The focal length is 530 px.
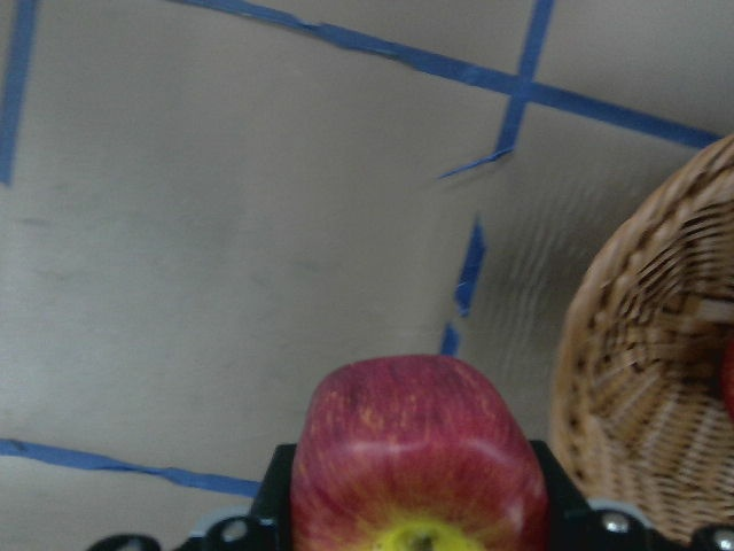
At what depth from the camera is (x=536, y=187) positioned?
0.278 m

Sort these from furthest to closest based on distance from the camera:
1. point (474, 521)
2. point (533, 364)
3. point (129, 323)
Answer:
point (533, 364) > point (129, 323) > point (474, 521)

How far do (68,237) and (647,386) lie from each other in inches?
12.40

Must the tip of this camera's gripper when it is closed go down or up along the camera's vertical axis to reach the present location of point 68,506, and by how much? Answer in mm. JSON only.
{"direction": "down", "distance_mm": 67}

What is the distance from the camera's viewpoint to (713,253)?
28.7 cm

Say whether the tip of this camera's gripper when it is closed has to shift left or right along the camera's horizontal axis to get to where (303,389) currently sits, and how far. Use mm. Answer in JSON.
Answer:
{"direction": "left", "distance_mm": 47}

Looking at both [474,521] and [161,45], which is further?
[161,45]

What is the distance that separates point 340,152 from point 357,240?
4.5 cm

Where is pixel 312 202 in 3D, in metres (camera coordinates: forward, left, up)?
(0.269, 0.029, 0.037)

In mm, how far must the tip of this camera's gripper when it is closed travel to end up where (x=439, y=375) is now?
32

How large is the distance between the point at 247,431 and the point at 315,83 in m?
0.184

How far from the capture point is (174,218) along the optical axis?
265 millimetres

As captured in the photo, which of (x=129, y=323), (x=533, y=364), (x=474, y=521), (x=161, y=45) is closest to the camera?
(x=474, y=521)

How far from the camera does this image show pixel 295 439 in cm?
29.1

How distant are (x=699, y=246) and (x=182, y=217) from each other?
0.885ft

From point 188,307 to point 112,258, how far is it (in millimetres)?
44

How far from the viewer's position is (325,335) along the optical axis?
28.2 cm

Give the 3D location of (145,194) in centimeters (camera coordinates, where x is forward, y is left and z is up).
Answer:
(26.1, 11.0, 4.0)

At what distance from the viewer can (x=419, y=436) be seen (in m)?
0.130

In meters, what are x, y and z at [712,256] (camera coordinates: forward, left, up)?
(0.287, -0.185, 0.010)

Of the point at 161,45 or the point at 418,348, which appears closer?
the point at 161,45

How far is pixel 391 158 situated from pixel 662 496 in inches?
9.27

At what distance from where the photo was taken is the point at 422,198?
0.274m

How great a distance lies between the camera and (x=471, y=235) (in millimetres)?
279

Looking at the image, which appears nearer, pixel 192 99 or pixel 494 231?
pixel 192 99

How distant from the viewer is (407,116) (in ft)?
0.872

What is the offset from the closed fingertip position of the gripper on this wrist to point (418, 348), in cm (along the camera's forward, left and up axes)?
(12.8, -1.4, 1.8)
